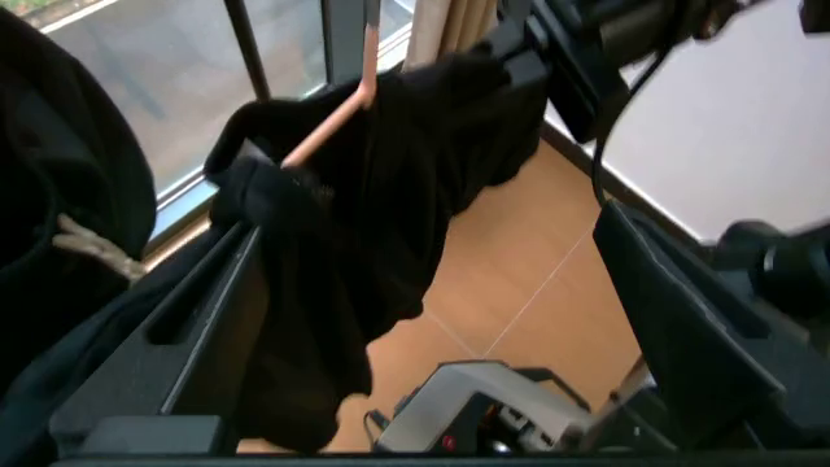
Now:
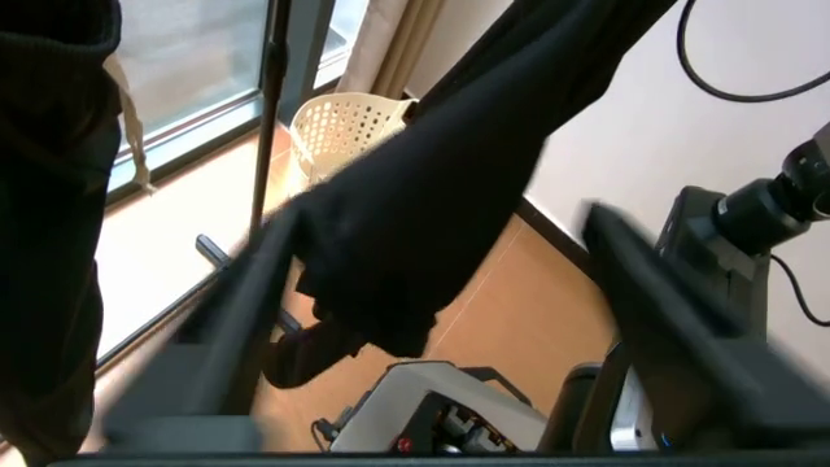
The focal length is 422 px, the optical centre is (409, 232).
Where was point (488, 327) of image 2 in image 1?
[560, 317]
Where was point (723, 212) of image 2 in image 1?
[768, 267]
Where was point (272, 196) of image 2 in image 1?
hidden
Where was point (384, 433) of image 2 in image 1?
[428, 431]
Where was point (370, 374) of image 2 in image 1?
[428, 362]
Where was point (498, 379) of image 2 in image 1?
[554, 380]
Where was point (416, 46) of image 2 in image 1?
[475, 23]
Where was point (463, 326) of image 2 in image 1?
[533, 315]
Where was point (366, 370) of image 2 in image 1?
[430, 357]
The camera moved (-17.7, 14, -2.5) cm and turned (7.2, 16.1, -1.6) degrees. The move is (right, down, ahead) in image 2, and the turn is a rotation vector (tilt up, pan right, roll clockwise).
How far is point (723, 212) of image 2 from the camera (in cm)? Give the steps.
Match in image 1: (768, 267)
Lens distortion: small
With the camera's turn undone = (768, 267) rotated by (-7.2, -16.1, 1.6) degrees = (602, 318)
Shift in x = 602 − 723 = -121 px
Pixels from centre = 602 − 409 = 193 px
Depth = (focal length × move right − pixels from centre × move ahead) ÷ shift = (422 × (-17.7) − 193 × (-2.5)) ÷ (-121) = (-7469.4 − (-482.5)) ÷ (-121) = -6986.9 ÷ (-121) = 57.7 cm
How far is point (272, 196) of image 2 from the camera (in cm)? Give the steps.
Match in image 1: hidden, so can't triangulate
Depth ≈ 139.1 cm
